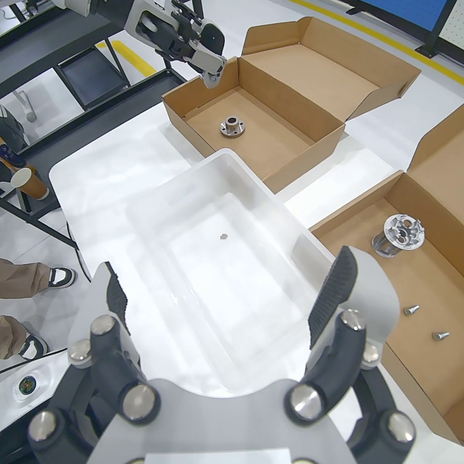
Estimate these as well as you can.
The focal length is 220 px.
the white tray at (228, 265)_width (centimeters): 32.5
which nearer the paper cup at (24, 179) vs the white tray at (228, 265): white tray
